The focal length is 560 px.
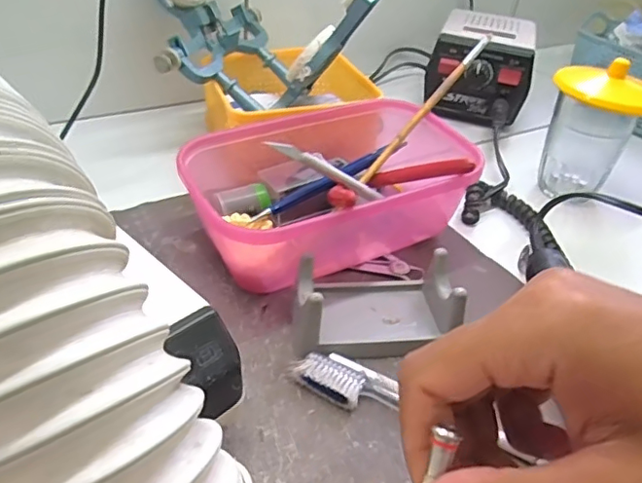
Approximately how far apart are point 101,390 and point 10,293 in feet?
0.090

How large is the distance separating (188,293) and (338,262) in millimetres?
134

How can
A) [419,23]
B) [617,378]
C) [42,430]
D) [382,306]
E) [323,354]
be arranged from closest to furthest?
[42,430] → [617,378] → [323,354] → [382,306] → [419,23]

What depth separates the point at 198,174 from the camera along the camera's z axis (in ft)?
1.285

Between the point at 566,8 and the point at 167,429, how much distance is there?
1174 millimetres

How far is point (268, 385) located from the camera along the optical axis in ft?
0.976

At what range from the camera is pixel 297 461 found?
0.267m

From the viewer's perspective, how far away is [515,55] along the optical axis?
1.749ft

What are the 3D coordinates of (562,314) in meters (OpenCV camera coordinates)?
(0.064, 0.019, 0.148)

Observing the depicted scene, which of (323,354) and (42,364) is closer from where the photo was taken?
(42,364)

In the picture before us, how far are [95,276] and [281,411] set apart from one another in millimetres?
178

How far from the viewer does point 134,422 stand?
12.3 cm

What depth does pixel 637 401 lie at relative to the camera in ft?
0.456

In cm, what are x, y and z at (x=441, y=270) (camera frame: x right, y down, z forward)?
(7.3, 1.7, 33.9)

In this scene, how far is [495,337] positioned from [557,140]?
0.367 metres

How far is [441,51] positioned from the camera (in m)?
0.558

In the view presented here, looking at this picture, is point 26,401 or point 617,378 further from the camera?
point 617,378

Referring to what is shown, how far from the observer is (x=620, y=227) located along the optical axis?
431mm

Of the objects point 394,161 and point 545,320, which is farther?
point 394,161

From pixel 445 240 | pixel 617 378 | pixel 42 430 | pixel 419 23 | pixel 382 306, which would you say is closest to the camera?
pixel 42 430

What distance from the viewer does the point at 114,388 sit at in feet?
0.400

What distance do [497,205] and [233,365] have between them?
0.296m

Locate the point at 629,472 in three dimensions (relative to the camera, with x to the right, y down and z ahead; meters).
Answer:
(0.076, 0.057, 0.138)
